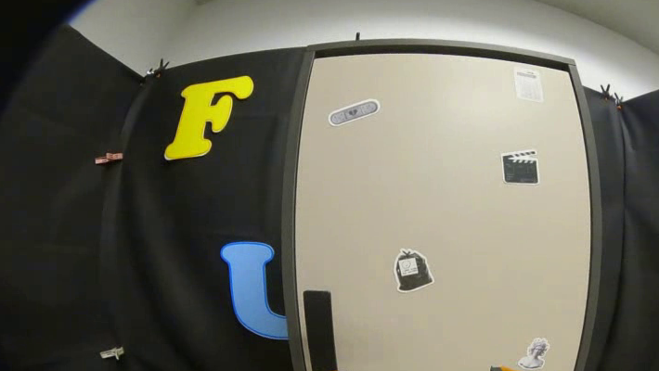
Measured from the camera, the point at 571,280 is 23 cm away.
The point at 431,305 is at a depth of 28 cm.
The segment joining the point at 368,217 and the point at 287,63 has a length of 82 cm.
